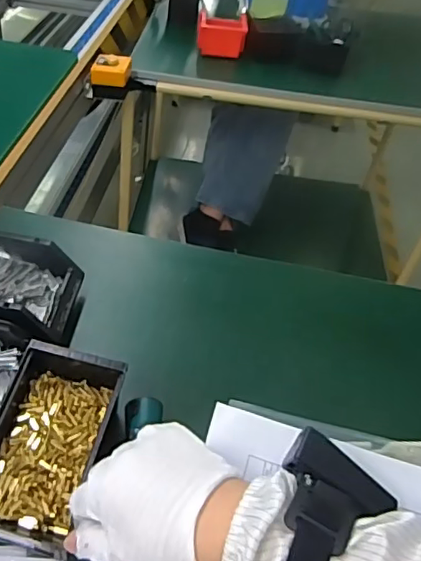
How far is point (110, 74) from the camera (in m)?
1.14
